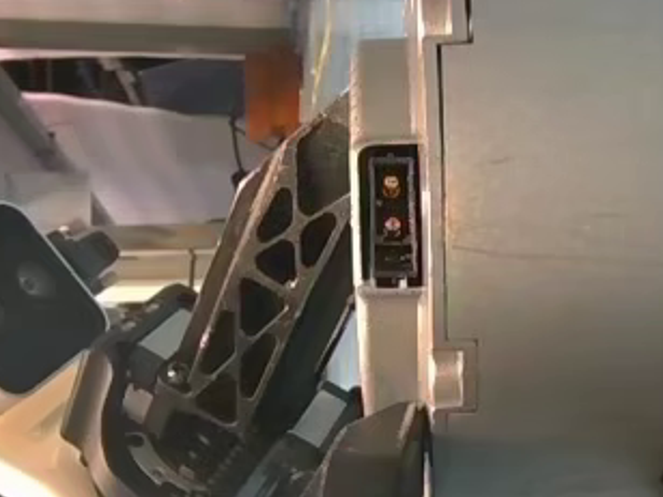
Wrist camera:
**Question:** Could you estimate how far the spot at <608, 470> is from the camera? In m, please.
**Answer:** Somewhere near 0.09 metres.

**Question:** Please tell me the depth of the spot at <565, 338> as seen from the camera. In m, please.
**Answer:** Approximately 0.08 metres.

**Question:** Please report the distance between the lens and the spot at <41, 414>. In m, please.
**Answer:** 0.20 metres from the camera.

